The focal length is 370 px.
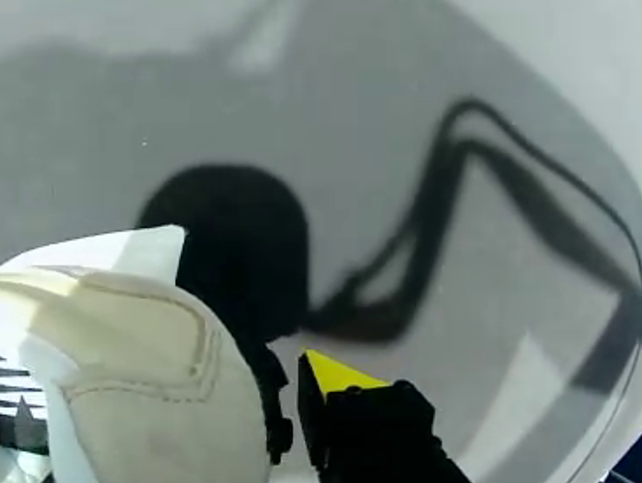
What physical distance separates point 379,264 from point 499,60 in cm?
13.8

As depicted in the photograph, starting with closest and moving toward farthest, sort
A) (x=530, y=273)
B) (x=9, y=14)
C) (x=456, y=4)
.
(x=9, y=14), (x=456, y=4), (x=530, y=273)

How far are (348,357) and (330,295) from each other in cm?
3.1

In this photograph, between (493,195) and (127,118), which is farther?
(493,195)

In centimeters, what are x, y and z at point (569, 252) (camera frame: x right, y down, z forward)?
(16.8, 1.0, 20.9)

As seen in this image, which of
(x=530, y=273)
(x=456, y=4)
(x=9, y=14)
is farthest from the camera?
(x=530, y=273)

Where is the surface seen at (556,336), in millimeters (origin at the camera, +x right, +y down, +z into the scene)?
(165, 65, 212)

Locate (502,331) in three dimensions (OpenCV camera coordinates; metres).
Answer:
(0.106, 0.052, 0.193)

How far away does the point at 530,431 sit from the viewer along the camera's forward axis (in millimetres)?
218

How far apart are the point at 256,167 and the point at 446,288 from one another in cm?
10.7

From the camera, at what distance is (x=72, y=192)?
0.12m

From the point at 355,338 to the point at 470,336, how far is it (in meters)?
0.07

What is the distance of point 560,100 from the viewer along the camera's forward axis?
0.20 m

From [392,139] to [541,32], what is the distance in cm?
15.8

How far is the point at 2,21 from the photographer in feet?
0.33

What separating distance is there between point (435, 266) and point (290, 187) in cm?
8.0

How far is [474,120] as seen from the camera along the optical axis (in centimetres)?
17.5

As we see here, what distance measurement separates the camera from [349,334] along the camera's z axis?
0.16m

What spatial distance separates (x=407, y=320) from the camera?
0.561ft

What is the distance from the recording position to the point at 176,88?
0.429 ft

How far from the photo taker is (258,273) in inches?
5.80

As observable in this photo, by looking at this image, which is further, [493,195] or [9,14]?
[493,195]
